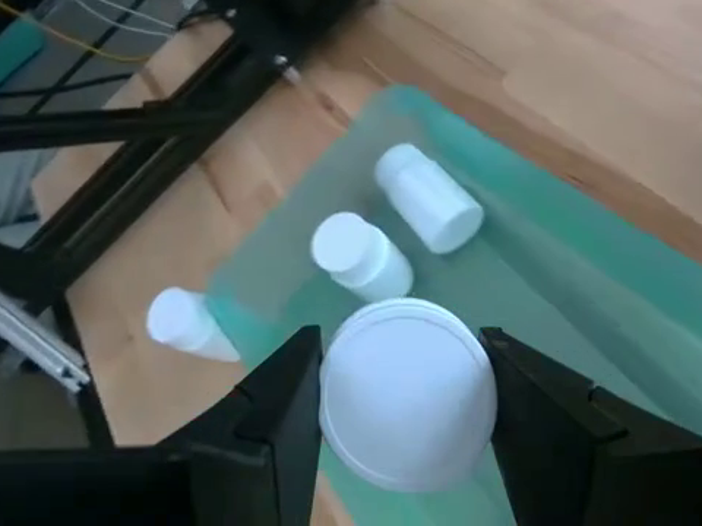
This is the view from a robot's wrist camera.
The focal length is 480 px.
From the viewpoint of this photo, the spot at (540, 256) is 28 cm away.
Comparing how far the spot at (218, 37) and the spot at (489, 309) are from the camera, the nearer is the spot at (489, 309).
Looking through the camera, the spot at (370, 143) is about 32 cm away.
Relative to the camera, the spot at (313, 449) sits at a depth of 9 cm.
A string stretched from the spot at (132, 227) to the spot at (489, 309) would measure 35 cm.
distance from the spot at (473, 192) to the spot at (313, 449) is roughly 26 cm
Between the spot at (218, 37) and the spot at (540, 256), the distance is 41 cm.
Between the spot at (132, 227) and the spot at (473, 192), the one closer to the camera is the spot at (473, 192).
